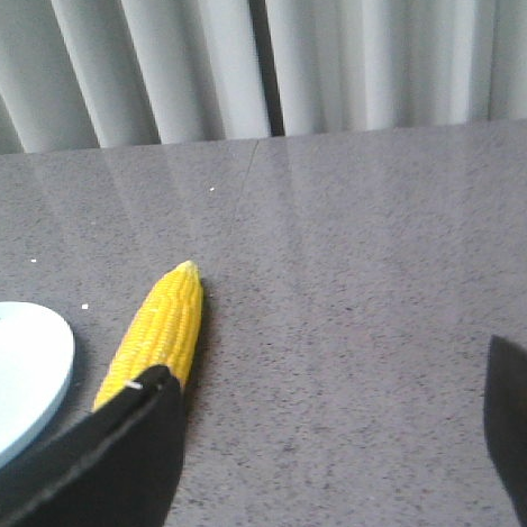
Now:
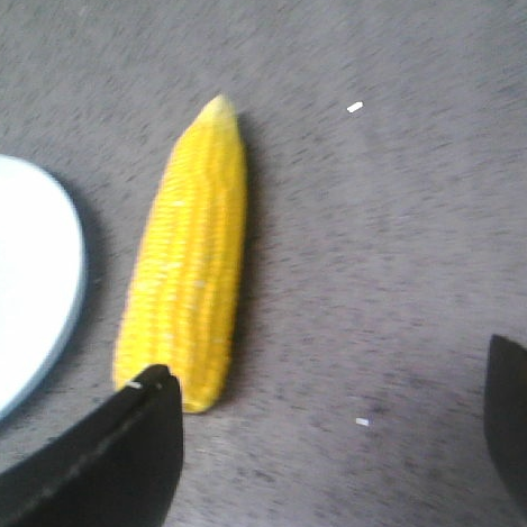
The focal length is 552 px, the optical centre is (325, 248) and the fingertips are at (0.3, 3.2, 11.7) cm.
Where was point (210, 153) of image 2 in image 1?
[180, 285]
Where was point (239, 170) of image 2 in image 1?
[199, 300]
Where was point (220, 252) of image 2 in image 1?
[180, 341]
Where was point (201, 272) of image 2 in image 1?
[165, 348]
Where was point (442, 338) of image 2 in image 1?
[337, 401]
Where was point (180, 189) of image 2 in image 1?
[156, 303]
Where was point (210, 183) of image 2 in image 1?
[178, 300]
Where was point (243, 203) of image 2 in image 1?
[199, 321]
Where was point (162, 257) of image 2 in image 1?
[138, 339]
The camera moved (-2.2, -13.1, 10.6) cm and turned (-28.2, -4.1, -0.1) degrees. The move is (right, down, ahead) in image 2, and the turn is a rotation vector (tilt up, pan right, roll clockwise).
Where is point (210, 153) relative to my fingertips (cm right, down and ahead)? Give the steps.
Match in image 1: (180, 285)
Lens distortion: small
Without the rotation = (180, 285) rotated by (28.2, 4.1, 0.1) degrees = (211, -1)
Shift in y = -1 − 153 = -154 px
Pixels from centre = -1 − 248 = -249 px
Depth = (focal length × move down − pixels from centre × move ahead) ÷ shift = (552 × (-13.1) − (-249) × 10.6) ÷ (-154) = (-7231.2 − (-2639.4)) ÷ (-154) = -4591.8 ÷ (-154) = 29.8 cm
Right of the camera = (x − centre x) × depth ÷ focal length = (210 − 325) × 29.8 ÷ 552 = -6.2 cm
Down from the camera = (y − centre y) × depth ÷ focal length = (153 − 248) × 29.8 ÷ 552 = -5.1 cm
From the fingertips = (right, down, depth) − fingertips = (-6.2, -5.1, 29.8) − (0.3, 3.2, 11.7) = (-6.5, -8.3, 18.1) cm
Would closing now pinch that exact spot? no
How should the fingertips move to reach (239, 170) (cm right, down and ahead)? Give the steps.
Match in image 1: (199, 300)
Lens distortion: small
Without the rotation = (199, 300) rotated by (28.2, 4.1, 0.1) degrees = (233, 17)
Shift in y = 17 − 170 = -153 px
Pixels from centre = 17 − 248 = -231 px
Depth = (focal length × move down − pixels from centre × move ahead) ÷ shift = (552 × (-13.1) − (-231) × 10.6) ÷ (-153) = (-7231.2 − (-2448.6)) ÷ (-153) = -4782.6 ÷ (-153) = 31.3 cm
Right of the camera = (x − centre x) × depth ÷ focal length = (239 − 325) × 31.3 ÷ 552 = -4.9 cm
Down from the camera = (y − centre y) × depth ÷ focal length = (170 − 248) × 31.3 ÷ 552 = -4.4 cm
From the fingertips = (right, down, depth) − fingertips = (-4.9, -4.4, 31.3) − (0.3, 3.2, 11.7) = (-5.2, -7.6, 19.6) cm
Would closing now pinch that exact spot? no
